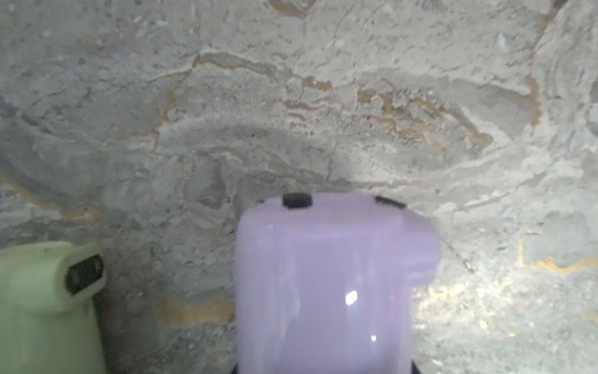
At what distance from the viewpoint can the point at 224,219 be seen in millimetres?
103

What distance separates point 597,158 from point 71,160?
157 mm

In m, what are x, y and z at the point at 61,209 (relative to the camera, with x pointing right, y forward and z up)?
(-0.070, 0.107, -0.006)

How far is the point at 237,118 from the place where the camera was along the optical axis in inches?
3.98

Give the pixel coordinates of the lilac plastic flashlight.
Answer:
(322, 347)

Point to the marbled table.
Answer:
[533,110]

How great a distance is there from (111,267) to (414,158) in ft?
0.313

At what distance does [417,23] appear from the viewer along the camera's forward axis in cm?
9.5

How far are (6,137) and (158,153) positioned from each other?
4.4 centimetres

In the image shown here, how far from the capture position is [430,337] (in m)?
0.101

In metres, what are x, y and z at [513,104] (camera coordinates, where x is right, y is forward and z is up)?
(0.064, 0.095, 0.023)

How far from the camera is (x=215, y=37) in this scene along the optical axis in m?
0.100

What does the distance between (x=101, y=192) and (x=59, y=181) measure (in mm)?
13

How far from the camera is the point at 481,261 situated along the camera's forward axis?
9.9 cm

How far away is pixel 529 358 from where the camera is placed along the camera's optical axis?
0.326 feet

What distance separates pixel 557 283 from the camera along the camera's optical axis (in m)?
0.097
